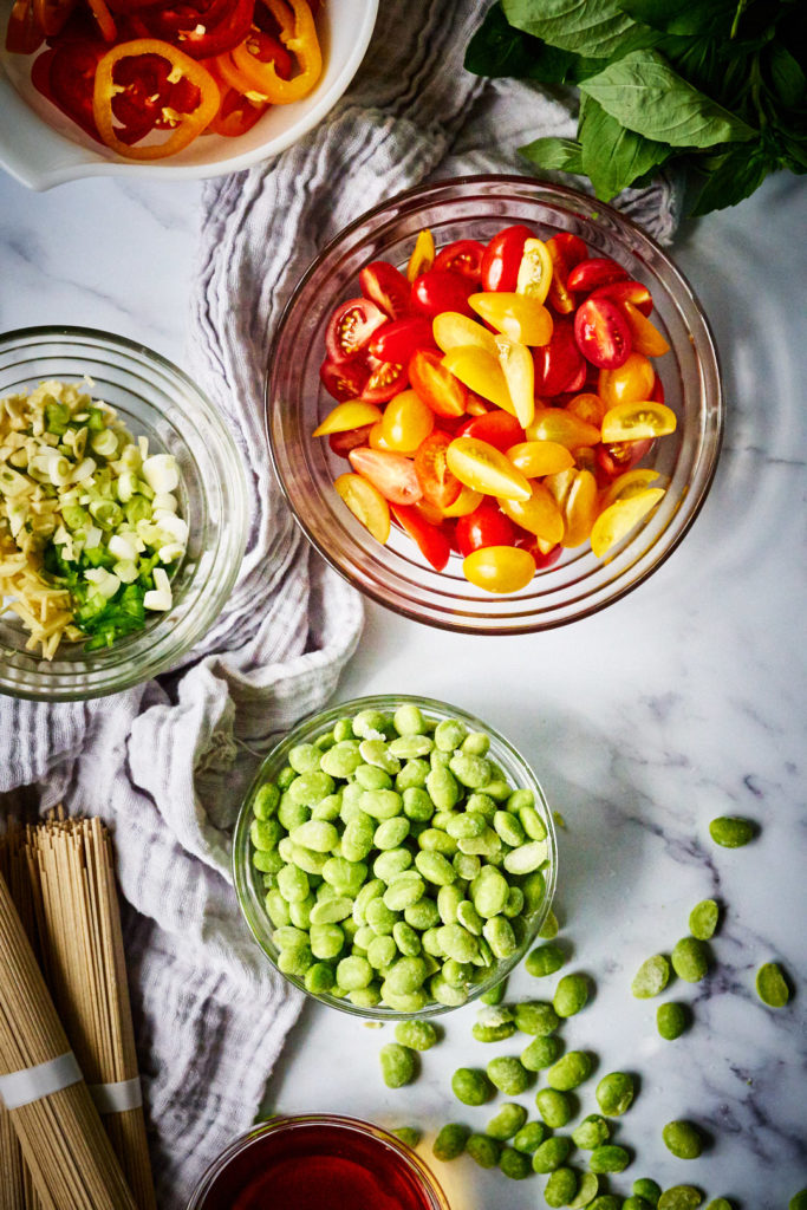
> how long the red cherry tomato half at column 558, row 362 in real life
I need it in centimetres. Return JSON.
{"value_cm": 2.6}
> Along whichever side is longest, how long is the halved cherry tomato at column 487, row 469 (centimetres)? Return JSON.
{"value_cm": 3.0}
> What would a ruler say the yellow cherry tomato half at column 518, row 376 is, lengthwise (centimetres)? Return JSON.
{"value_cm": 2.8}
